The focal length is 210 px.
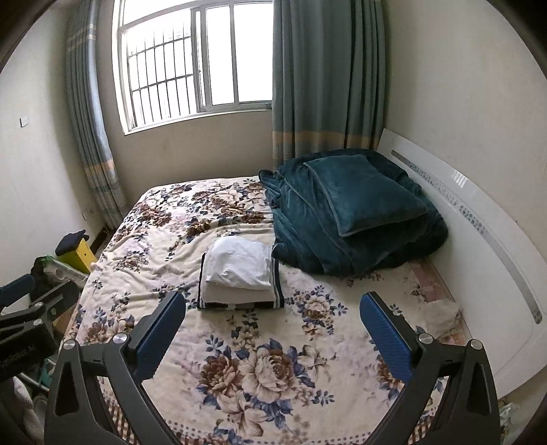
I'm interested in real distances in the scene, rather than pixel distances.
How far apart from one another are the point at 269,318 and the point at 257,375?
0.206 m

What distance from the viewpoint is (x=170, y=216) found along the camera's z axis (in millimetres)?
1085

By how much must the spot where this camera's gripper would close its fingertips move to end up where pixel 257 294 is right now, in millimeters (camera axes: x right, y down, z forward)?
(-46, 186, 541)

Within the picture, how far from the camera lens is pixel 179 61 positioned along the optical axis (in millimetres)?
1185

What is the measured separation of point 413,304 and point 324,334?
0.377 meters

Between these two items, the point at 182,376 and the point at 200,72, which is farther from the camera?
the point at 200,72

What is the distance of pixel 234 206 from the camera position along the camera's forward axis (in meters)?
1.139

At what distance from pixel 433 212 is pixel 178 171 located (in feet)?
5.545

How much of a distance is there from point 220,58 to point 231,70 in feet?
0.477

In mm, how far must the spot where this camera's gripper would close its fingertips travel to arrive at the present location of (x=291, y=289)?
661

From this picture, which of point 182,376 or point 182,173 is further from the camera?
point 182,173

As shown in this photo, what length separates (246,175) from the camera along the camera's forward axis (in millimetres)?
1592

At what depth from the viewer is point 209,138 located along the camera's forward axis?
139.9 centimetres

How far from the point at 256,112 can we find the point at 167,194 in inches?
32.40

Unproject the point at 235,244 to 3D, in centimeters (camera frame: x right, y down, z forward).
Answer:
(-13.0, 6.4, 76.0)

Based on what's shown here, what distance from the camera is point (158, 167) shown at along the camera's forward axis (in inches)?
58.52

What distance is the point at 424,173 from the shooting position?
0.859 meters

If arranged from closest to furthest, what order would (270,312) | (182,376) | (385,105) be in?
(182,376), (270,312), (385,105)

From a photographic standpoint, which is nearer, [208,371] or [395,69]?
[208,371]

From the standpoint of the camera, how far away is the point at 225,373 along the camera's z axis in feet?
1.748

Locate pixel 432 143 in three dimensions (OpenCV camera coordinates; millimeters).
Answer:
(825, -424, 779)

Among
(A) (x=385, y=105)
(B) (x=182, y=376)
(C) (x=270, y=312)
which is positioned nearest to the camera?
(B) (x=182, y=376)

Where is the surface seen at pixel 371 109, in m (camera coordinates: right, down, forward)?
(0.699, -0.817, 1.184)

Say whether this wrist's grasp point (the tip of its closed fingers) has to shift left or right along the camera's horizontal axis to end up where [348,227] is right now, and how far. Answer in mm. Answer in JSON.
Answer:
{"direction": "right", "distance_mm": 262}

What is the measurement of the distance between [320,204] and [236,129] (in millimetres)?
908

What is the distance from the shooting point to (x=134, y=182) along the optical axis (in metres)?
1.537

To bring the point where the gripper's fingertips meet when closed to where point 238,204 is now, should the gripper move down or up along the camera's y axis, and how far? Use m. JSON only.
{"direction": "up", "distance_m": 0.158}
